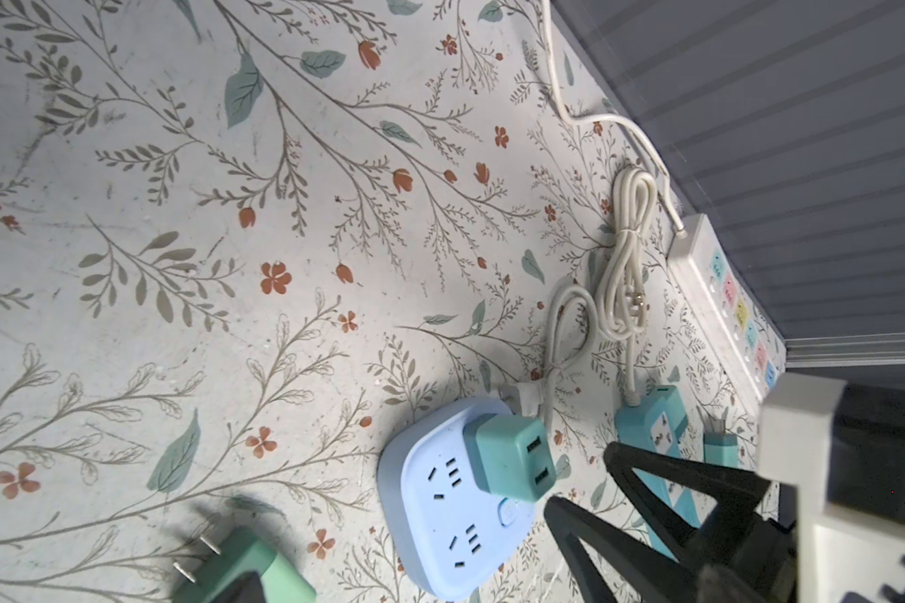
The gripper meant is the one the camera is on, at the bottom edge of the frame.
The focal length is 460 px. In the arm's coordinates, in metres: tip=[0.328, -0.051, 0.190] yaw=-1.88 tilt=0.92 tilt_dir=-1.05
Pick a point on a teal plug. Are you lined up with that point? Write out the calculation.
Teal plug: pixel (506, 442)
Going straight down, the gripper lands at: (236, 493)
Gap right in the image ≈ 0.116 m
Gap up in the image ≈ 0.020 m
Image right, in the arm's axes = (cos(yaw), sin(yaw)) = (cos(-1.88), sin(-1.88)) = (-0.304, -0.953)
Image up, in the arm's axes = (-sin(yaw), cos(yaw)) = (0.953, -0.304)
Move = gap right × image right + gap up × image up = 0.116 × (-0.304, -0.953) + 0.020 × (0.953, -0.304) = (-0.016, -0.117) m
Goal = tip + move = (0.328, -0.051) + (-0.016, -0.117) = (0.312, -0.168) m
Length of the move = √((-0.016)² + (-0.117)²) = 0.118 m
Lined up (within 0.02 m)? 0.118 ≥ 0.02, so no
